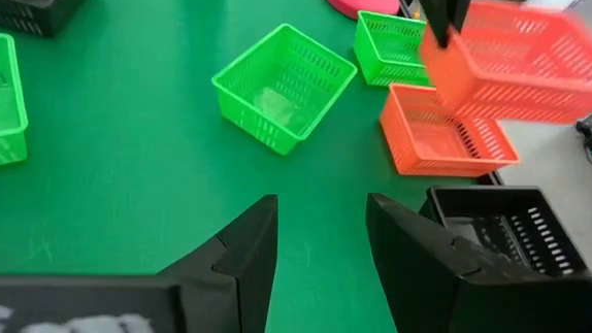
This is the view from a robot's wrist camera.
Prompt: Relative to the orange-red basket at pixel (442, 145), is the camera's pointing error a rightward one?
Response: No

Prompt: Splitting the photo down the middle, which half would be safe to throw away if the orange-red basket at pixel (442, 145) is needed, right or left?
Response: Left

